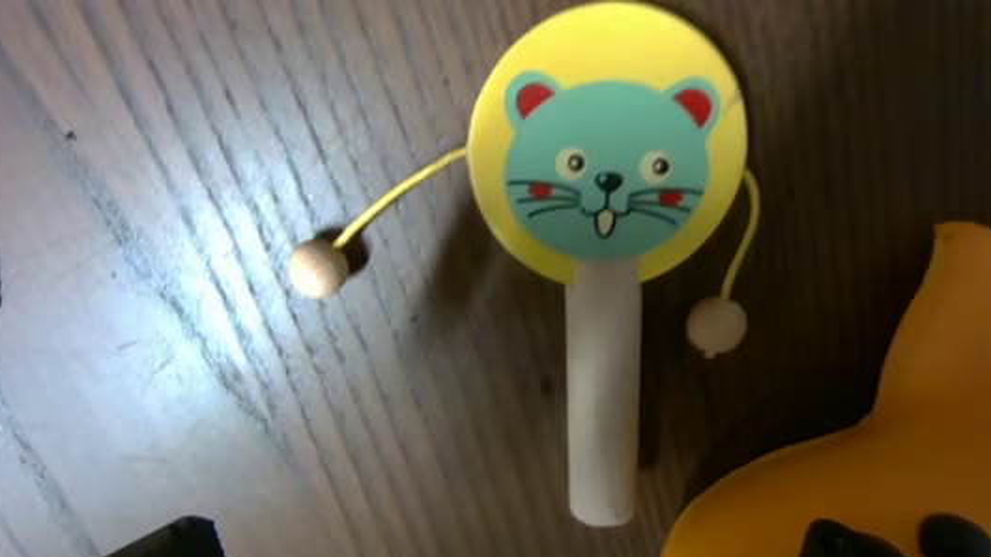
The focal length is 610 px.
<question>Is the x-value of the small round rattle at pixel 604,142 larger than that of the orange toy at pixel 971,445 in the image?</question>
<answer>No</answer>
<question>If the small round rattle at pixel 604,142 drifted to the left in the image, would it gain clearance from the orange toy at pixel 971,445?</question>
<answer>Yes</answer>
